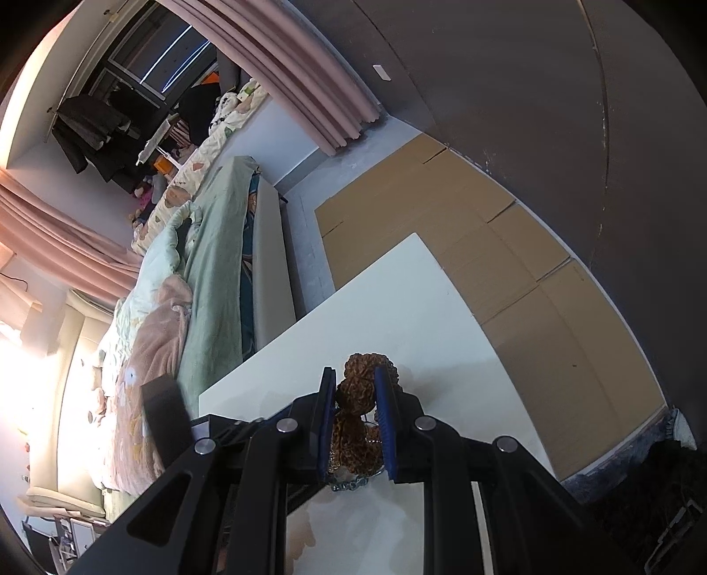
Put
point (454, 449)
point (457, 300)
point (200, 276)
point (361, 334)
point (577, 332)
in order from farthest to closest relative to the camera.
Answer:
point (200, 276) > point (577, 332) > point (361, 334) > point (457, 300) > point (454, 449)

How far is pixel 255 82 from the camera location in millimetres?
1059

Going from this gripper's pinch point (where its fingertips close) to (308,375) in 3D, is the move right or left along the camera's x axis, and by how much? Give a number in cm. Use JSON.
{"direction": "left", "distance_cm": 4.8}

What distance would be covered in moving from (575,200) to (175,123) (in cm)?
213.5

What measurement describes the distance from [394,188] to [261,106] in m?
0.949

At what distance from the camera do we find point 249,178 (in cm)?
120.4

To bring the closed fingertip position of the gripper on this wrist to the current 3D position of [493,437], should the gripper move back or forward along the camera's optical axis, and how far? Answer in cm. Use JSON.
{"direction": "forward", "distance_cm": 2.1}

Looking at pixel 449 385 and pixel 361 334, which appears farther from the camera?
pixel 361 334

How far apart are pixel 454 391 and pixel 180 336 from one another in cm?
61.3

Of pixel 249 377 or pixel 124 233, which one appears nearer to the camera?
pixel 249 377

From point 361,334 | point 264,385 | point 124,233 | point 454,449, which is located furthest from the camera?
point 124,233

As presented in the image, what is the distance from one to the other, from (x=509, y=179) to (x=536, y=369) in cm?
54.0

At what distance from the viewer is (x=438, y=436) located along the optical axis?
0.071m

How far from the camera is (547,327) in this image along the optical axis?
503mm

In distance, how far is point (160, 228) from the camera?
1498 millimetres

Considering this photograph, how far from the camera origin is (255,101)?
113.2cm

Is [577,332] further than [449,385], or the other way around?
[577,332]

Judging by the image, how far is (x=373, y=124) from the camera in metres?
1.405

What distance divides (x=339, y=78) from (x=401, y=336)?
1.461 meters

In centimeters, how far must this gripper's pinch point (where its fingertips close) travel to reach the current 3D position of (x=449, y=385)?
9.5

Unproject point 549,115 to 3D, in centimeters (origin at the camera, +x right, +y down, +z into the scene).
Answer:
(35.1, -33.5, 29.8)

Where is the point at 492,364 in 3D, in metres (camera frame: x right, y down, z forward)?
(0.099, 0.044, 0.173)

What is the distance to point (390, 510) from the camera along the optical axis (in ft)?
0.553

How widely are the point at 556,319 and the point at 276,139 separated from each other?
1.610m

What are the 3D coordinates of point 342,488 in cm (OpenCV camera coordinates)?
(-0.9, 16.2, 19.9)

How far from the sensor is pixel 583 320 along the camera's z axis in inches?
17.72

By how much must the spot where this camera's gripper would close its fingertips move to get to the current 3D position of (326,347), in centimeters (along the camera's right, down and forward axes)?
(-2.9, 1.0, 15.1)
